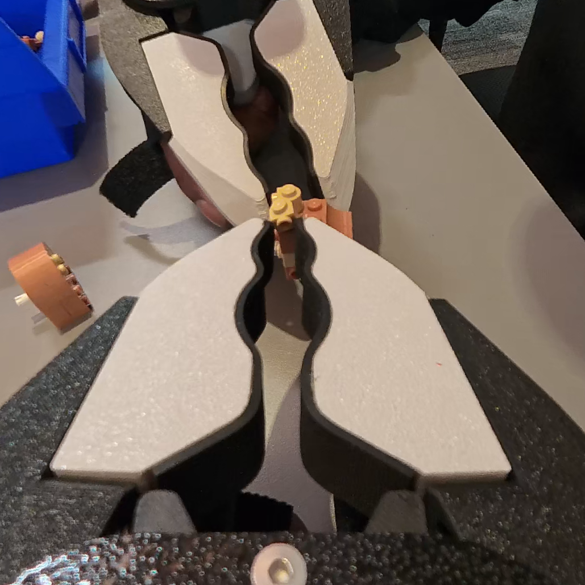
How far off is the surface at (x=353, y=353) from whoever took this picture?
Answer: 8.3 cm
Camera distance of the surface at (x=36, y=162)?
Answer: 27.6 cm
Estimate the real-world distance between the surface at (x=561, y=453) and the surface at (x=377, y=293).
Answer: 4.2 cm
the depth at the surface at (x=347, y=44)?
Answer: 16.5 cm
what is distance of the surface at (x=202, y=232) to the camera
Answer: 24.0 cm
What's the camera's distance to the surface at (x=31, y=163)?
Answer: 27.6 cm
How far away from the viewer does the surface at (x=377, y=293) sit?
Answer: 9.7 cm
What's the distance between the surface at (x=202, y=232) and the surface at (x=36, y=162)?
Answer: 12.7 cm
